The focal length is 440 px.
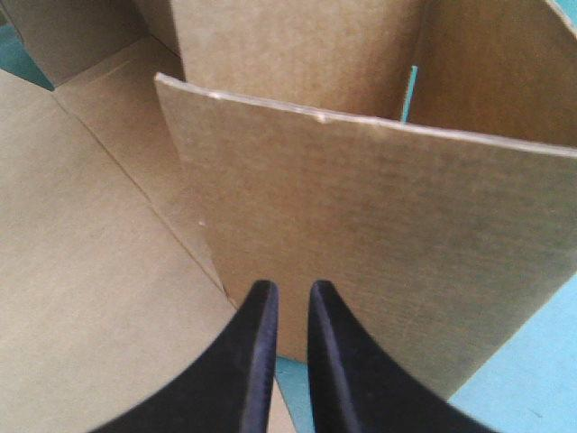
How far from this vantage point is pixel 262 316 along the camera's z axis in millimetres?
97

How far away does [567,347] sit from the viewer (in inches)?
8.95

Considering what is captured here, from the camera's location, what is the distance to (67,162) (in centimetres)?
33.3

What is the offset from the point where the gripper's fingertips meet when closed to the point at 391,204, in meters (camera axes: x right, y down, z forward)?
(0.025, -0.030, -0.009)

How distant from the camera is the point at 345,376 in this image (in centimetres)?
7.5

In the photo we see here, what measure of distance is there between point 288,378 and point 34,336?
153mm

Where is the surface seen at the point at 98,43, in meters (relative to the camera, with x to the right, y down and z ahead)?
(-0.159, -0.128, 0.379)

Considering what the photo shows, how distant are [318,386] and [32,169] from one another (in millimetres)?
313

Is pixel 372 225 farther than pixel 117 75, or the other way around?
pixel 117 75

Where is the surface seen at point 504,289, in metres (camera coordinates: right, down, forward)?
(0.060, 0.026, 0.124)

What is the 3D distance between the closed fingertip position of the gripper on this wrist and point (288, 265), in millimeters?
35

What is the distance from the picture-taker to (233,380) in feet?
0.24

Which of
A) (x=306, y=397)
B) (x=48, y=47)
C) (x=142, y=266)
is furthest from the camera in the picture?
(x=48, y=47)

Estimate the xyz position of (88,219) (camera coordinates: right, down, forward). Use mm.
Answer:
(-135, 16, 304)

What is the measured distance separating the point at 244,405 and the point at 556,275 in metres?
0.09

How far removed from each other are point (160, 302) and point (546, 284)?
21.1 cm

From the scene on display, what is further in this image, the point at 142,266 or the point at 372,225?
the point at 142,266

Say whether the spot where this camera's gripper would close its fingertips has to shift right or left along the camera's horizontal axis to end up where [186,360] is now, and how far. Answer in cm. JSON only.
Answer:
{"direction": "left", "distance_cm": 5.7}

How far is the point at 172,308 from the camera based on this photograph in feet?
0.86

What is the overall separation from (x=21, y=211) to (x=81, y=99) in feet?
0.35

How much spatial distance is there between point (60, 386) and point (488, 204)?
0.25 m

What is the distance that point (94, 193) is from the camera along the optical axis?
0.32 meters

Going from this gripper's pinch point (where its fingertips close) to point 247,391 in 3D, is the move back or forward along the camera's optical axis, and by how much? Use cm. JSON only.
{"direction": "back", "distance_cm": 5.2}

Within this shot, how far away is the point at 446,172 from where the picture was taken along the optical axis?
0.10m

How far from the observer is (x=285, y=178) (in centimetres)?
12.0

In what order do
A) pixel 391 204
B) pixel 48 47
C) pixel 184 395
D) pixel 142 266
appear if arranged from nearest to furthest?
1. pixel 184 395
2. pixel 391 204
3. pixel 142 266
4. pixel 48 47

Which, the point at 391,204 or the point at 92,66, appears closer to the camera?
the point at 391,204
